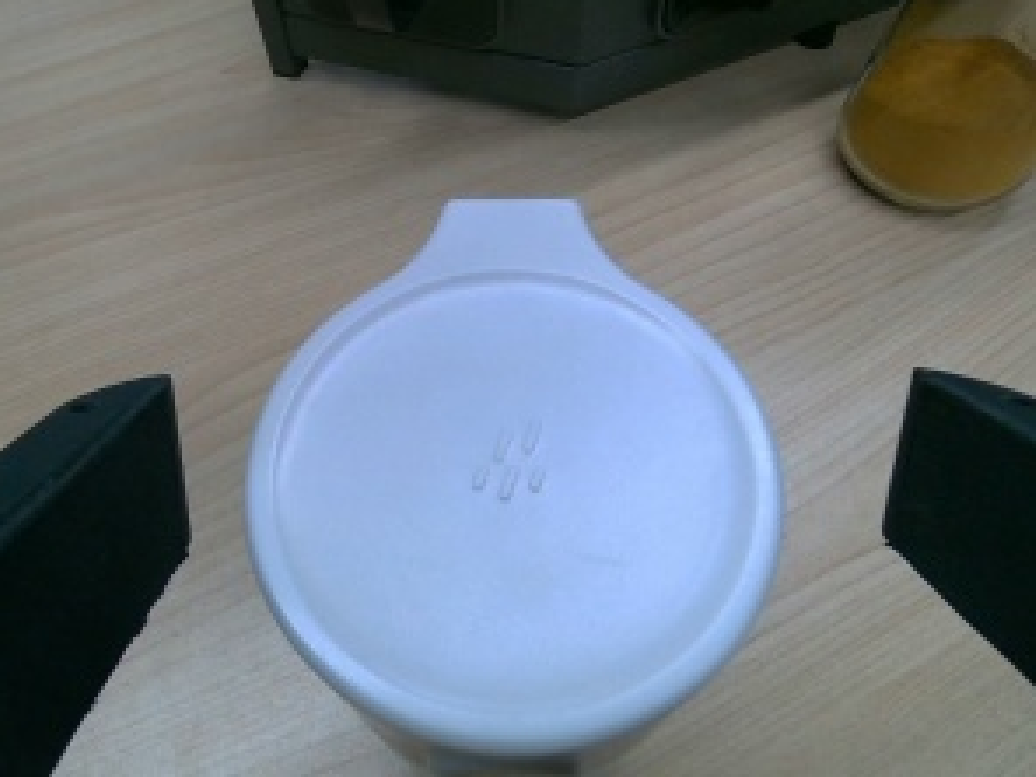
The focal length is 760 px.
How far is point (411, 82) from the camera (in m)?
0.331
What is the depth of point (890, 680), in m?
0.187
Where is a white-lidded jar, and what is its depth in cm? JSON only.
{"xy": [516, 505], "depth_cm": 8.3}
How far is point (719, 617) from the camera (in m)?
0.075
